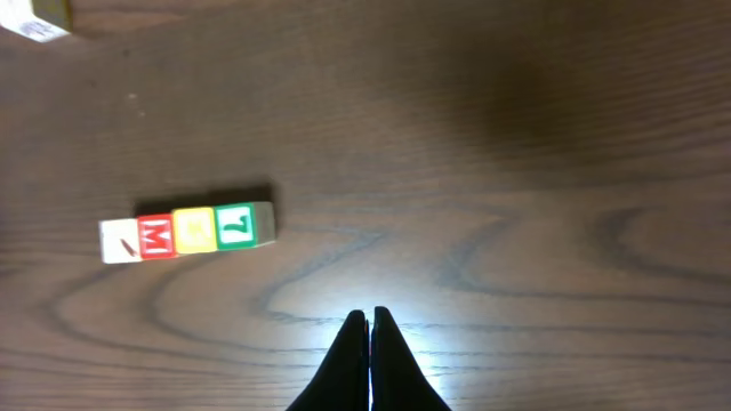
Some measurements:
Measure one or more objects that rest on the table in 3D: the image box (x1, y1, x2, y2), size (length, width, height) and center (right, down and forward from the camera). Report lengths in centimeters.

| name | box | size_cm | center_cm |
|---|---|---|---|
| wooden block | [215, 202, 275, 250] | [3.1, 2.9, 3.1] | [-8.1, 1.4, 25.8] |
| colorful letter block | [99, 202, 275, 264] | [12.4, 3.2, 3.1] | [-12.6, 1.9, 26.6] |

